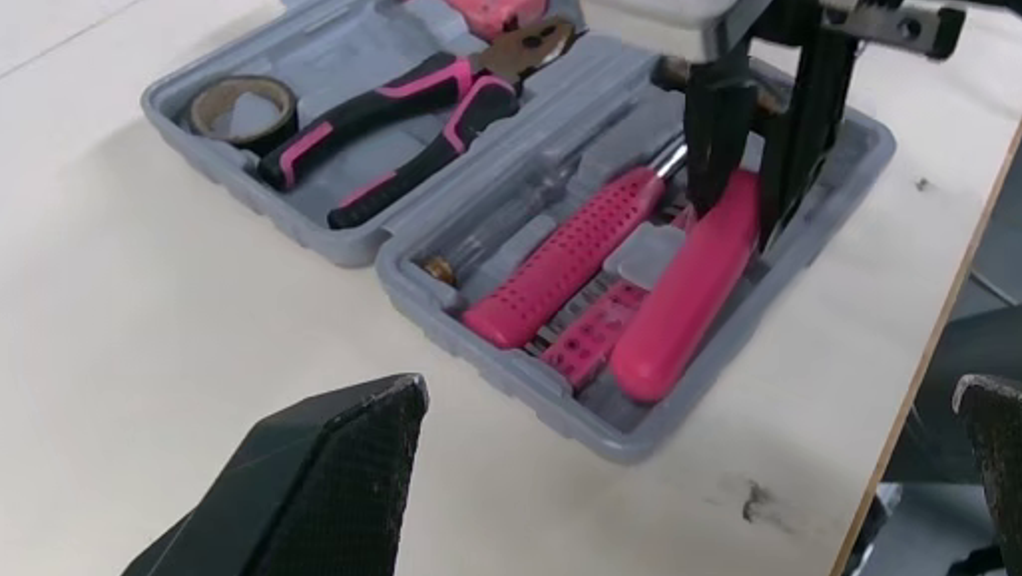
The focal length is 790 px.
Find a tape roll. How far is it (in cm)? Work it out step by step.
Location: (212, 108)
Endpoints: (200, 93), (298, 128)
Apparent span = √((298 - 200)² + (128 - 93)²) = 104 px
Physical span ≈ 4.2 cm
Depth = focal length × physical span / apparent span = 790 × 4.2 / 104 = 31.9 cm
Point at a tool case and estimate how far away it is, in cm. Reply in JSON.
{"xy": [592, 118], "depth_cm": 32.8}
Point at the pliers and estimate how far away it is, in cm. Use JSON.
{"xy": [483, 84], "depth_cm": 32.6}
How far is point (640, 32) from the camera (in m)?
0.169
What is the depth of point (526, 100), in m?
0.337
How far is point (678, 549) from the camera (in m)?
0.242
